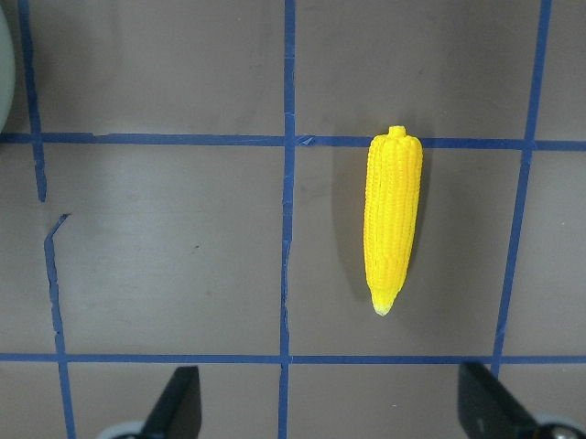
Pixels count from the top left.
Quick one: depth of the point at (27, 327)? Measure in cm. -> 45.6 cm
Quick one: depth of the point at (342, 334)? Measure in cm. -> 46.5 cm
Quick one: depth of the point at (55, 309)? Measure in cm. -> 45.1 cm
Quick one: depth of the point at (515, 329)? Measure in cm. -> 46.9 cm
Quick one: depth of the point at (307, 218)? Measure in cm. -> 43.3 cm
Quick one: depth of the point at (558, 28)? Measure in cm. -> 39.5 cm
